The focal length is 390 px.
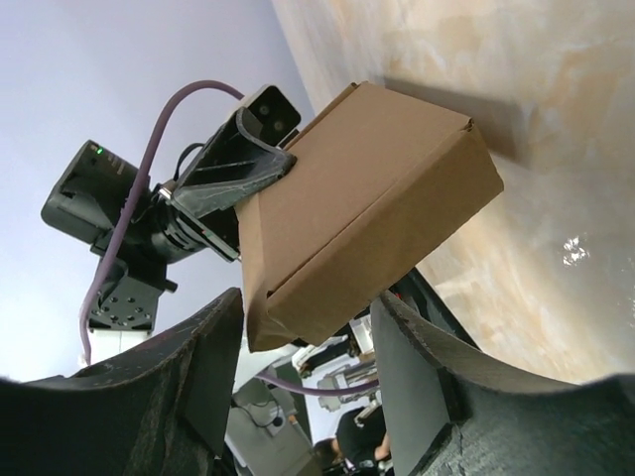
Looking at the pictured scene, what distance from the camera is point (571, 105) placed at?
87mm

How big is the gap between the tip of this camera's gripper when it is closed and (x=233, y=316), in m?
0.033

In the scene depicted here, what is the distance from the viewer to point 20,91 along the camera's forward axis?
56.9cm

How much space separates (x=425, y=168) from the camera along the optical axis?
11.9 cm

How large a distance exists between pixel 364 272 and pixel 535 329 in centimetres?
8.0

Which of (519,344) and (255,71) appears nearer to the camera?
(519,344)

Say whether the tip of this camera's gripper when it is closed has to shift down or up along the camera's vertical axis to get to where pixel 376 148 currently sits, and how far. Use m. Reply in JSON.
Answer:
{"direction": "up", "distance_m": 0.056}

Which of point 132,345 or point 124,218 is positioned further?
point 132,345

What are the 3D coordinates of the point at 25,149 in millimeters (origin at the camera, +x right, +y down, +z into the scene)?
(-460, -145, 604)

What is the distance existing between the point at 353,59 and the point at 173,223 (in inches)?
6.98

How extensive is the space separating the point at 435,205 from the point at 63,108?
65.8 cm

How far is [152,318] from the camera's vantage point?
0.356 metres

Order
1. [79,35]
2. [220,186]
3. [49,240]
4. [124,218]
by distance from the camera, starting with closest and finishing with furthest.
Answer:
[220,186]
[124,218]
[79,35]
[49,240]

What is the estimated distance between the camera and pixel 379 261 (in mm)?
130

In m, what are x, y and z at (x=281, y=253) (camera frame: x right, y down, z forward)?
(-0.013, 0.004, 0.145)

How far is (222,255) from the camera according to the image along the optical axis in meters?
0.274

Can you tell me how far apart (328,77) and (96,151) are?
213mm

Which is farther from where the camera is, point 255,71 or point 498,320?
point 255,71

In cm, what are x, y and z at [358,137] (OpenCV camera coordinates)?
(1.8, -4.5, 17.0)

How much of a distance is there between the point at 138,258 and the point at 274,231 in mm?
220

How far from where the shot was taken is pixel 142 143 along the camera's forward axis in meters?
0.629

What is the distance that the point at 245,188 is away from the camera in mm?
212

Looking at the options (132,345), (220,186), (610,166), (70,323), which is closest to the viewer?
(610,166)

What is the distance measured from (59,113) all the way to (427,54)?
0.637 meters

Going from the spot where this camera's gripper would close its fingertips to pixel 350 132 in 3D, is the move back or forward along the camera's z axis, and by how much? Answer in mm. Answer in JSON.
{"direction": "forward", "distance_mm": 31}

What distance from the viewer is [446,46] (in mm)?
129

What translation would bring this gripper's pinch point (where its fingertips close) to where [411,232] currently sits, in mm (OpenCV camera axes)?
(34, -23, -22)
